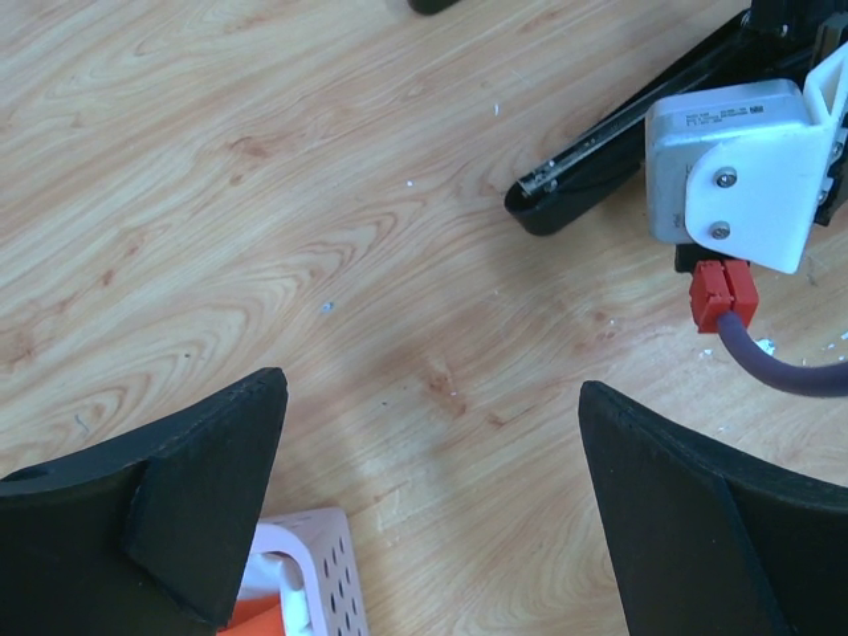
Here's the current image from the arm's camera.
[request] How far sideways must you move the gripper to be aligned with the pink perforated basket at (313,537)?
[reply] 4.9 centimetres left.
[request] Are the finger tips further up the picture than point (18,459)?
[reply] Yes.
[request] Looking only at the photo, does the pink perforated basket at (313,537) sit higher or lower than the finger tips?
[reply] Lower.
